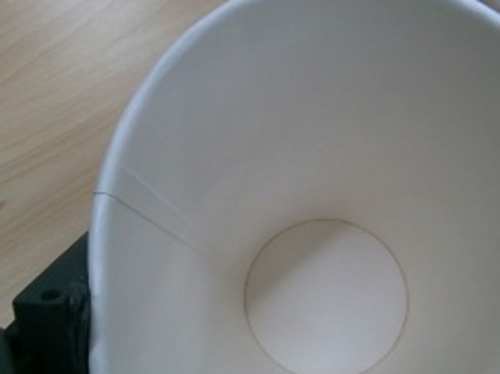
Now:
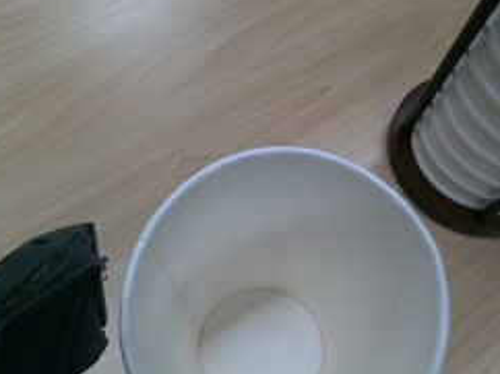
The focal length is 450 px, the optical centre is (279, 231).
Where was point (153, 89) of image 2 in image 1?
[103, 35]
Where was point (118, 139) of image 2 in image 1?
[61, 89]
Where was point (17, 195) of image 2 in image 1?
out of view
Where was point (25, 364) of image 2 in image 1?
on the gripper
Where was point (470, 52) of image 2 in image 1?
out of view
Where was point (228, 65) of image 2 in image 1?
[188, 8]
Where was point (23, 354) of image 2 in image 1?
on the gripper
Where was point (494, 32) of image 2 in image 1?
out of view
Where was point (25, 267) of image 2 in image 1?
on the gripper
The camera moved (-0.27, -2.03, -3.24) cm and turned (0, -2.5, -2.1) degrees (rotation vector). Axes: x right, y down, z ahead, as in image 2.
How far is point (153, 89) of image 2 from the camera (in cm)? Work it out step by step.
Same point in image 1: (103, 35)
Lens distortion: small
Corrected for the turn = (103, 35) rotated by (0, 2.5, 2.1) degrees = (132, 32)
Parallax in y = 32 - 89 = -57 px
Pixels from centre = 32 - 231 = -199 px
Depth = (focal length * move down - pixels from centre * move ahead) / parallax = (450 * (-2.03) - (-199) * (-3.24)) / (-57) = (-913.5 - 644.76) / (-57) = -1558.26 / (-57) = 27.3 cm
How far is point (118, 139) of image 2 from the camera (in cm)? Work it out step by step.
Same point in image 1: (61, 89)
Lens distortion: small
Corrected for the turn = (61, 89) rotated by (0, 2.5, 2.1) degrees = (90, 84)
Parallax in y = 84 - 139 = -55 px
Pixels from centre = 84 - 231 = -147 px
Depth = (focal length * move down - pixels from centre * move ahead) / parallax = (450 * (-2.03) - (-147) * (-3.24)) / (-55) = (-913.5 - 476.28) / (-55) = -1389.78 / (-55) = 25.3 cm
